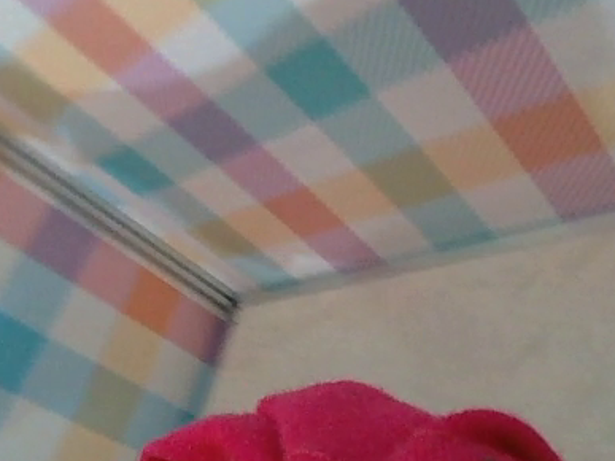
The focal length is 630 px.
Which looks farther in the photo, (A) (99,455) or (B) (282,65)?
(A) (99,455)

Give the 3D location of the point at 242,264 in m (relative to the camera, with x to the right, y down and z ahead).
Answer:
(-0.107, 0.056, 1.033)

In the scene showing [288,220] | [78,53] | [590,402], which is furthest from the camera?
[288,220]

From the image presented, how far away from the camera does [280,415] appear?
0.088m

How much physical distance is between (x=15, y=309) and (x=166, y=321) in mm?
251

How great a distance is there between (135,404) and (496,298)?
0.573 m

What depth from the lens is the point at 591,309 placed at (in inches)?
25.11

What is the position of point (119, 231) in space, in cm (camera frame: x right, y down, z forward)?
(-29.5, 0.1, 98.6)

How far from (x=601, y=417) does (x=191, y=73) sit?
0.546m

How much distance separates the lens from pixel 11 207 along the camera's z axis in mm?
885

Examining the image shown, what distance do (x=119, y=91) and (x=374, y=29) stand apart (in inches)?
13.21

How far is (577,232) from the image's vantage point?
701 mm

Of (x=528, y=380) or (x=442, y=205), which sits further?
(x=442, y=205)

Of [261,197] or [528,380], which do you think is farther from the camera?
[261,197]

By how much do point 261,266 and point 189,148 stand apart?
0.276 m

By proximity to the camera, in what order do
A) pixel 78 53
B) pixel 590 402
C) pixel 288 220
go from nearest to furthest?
pixel 590 402 < pixel 78 53 < pixel 288 220

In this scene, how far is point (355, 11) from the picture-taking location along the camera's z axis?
0.580m

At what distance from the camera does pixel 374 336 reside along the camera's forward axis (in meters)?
0.822

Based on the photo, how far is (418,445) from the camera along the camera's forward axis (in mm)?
76

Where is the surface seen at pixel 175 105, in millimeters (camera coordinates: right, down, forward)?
(-159, -150, 750)

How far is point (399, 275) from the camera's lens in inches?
33.57

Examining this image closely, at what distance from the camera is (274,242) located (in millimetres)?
953

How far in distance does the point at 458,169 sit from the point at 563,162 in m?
0.114
